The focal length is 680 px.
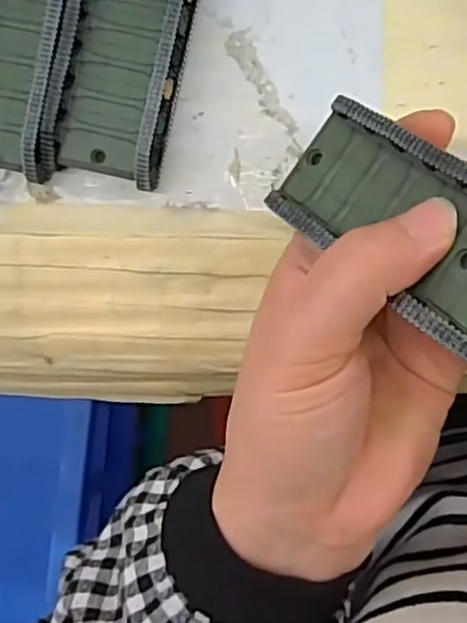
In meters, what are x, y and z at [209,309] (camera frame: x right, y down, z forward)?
(-0.007, -0.002, 0.270)

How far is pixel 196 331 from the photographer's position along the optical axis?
0.273 metres

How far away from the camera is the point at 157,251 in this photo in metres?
0.271

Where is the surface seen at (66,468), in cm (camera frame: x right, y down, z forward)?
(-8.7, 8.4, 40.9)

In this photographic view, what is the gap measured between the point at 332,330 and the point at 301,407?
2.2cm

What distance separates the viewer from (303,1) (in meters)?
0.255

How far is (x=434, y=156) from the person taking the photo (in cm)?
18.0

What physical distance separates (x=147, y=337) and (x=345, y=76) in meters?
0.127

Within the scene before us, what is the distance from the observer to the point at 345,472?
19.9cm

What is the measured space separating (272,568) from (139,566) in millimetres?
44

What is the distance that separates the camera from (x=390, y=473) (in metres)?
0.204

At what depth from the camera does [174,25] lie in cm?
25.1

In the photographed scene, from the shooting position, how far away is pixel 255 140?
264 millimetres

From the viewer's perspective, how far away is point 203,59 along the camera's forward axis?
0.267 meters

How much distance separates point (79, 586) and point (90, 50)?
0.626ft

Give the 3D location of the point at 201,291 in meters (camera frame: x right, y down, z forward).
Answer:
(-0.010, -0.009, 0.269)
